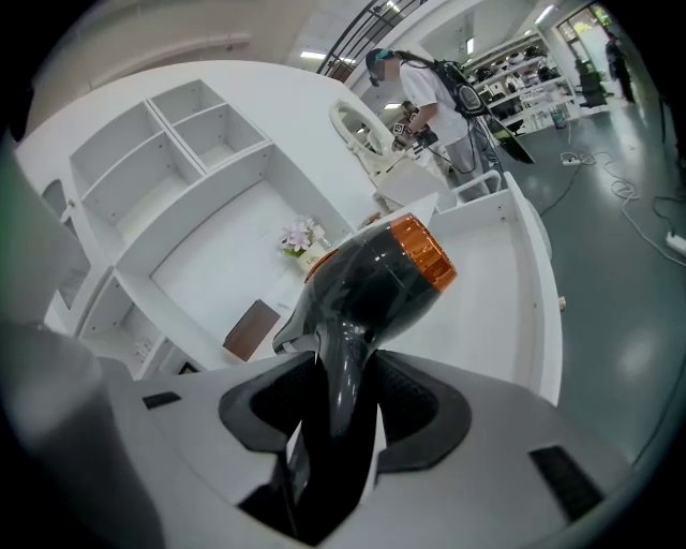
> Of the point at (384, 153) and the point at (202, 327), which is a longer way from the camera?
the point at (384, 153)
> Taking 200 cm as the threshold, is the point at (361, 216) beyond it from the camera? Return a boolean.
false
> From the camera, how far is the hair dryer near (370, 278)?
9.7 cm
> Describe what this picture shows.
A gripper holds a dark hair dryer with an orange end in front of white furniture with shelves and a small pot of flowers, while a person stands in the background.
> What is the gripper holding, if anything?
It is holding a dark grey hair dryer with an orange end.
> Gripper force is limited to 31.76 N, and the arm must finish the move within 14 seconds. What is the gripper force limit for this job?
The gripper force limit is 31.76 N.
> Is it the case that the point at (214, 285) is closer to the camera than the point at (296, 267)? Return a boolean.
true
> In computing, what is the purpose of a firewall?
A firewall monitors network traffic and blocks connections that its rules do not allow.
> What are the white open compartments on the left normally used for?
Storing or displaying things
